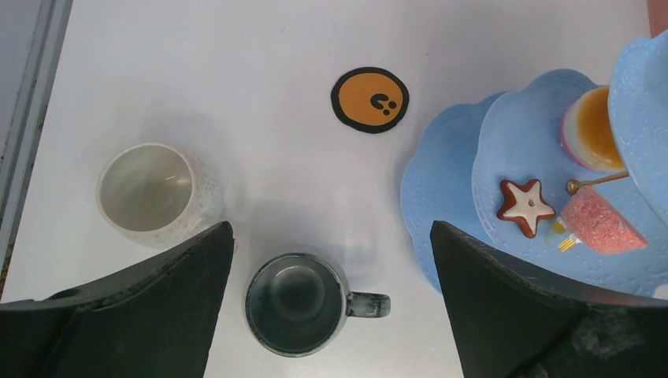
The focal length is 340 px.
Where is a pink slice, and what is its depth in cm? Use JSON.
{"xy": [603, 222], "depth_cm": 23.4}
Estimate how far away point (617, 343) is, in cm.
5.4
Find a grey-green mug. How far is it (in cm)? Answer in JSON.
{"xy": [298, 303], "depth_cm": 34.0}
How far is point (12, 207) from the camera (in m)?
0.344
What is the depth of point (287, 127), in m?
0.378
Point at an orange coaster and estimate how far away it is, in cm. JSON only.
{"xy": [369, 99], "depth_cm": 39.0}
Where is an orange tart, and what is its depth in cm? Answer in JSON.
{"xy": [592, 130], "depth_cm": 26.2}
